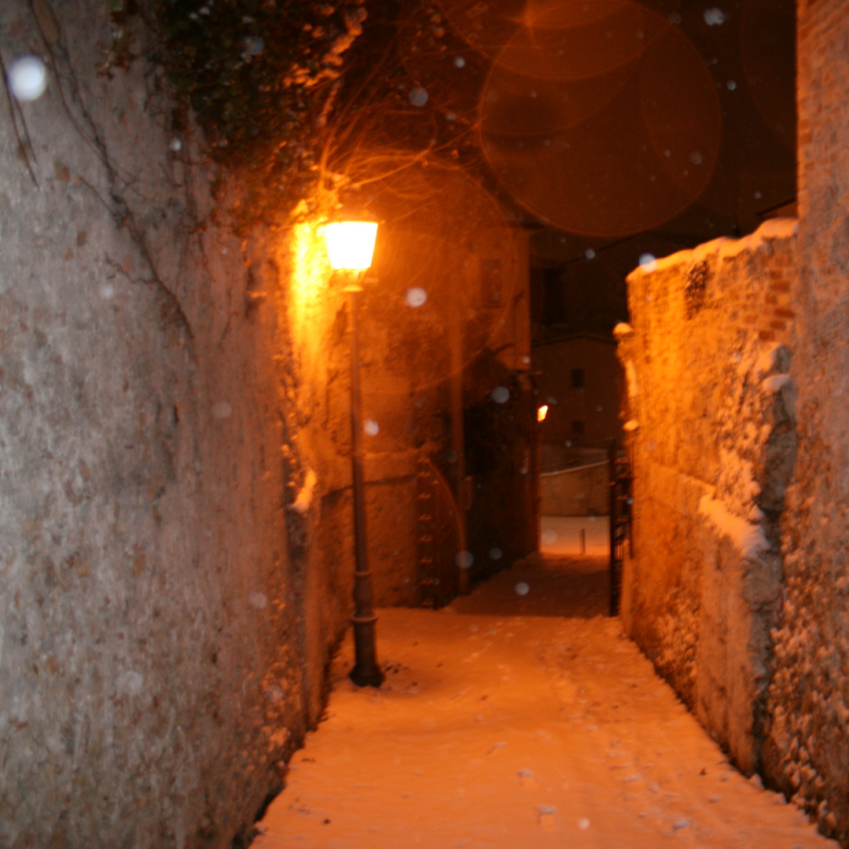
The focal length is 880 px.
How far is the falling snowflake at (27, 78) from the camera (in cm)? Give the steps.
Edges: (27, 55), (27, 101)
Actual span: about 12.5 cm
Span in the image = 101 - 55 = 46 px
Distance from the camera = focal length * actual span / span in the image = 880 * 12.5 / 46 = 239.1 cm
